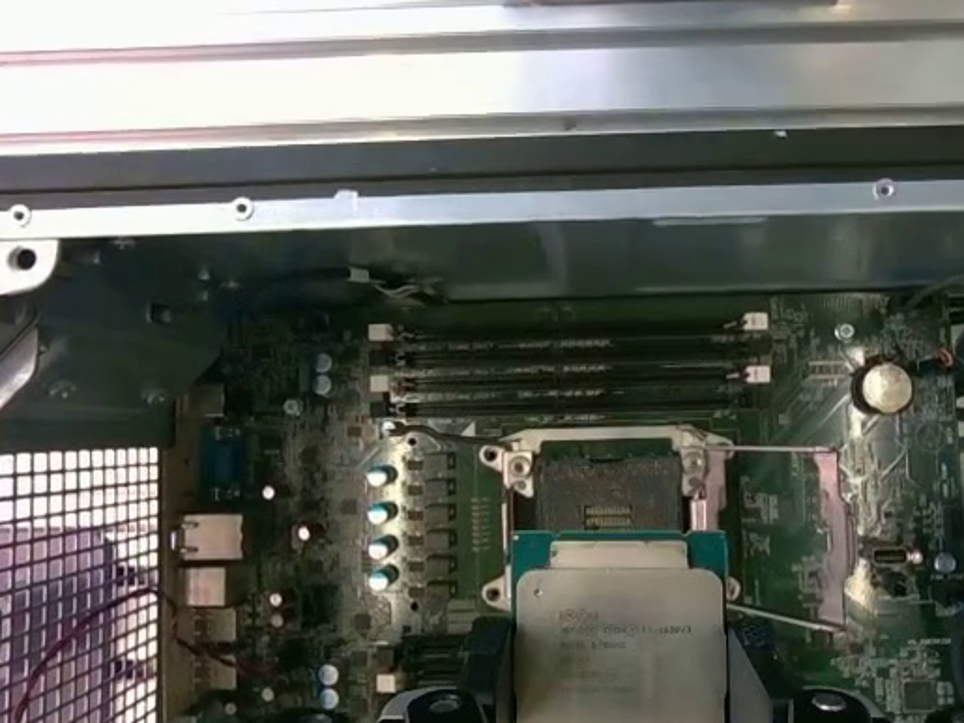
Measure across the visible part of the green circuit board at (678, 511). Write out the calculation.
True size ≈ 28.2 cm
Edge pixels: (242, 511), (959, 511)
Size in the image = 959 - 242 = 717 px
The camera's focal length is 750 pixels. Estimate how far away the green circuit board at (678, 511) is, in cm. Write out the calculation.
Distance = focal length × true size / size in the image = 750 × 28.2 / 717 = 29.5 cm
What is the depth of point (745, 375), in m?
0.290
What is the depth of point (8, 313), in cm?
16.9
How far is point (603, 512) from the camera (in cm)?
29.8
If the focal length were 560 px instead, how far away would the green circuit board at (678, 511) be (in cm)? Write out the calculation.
Distance = focal length × true size / size in the image = 560 × 28.2 / 717 = 22.0 cm
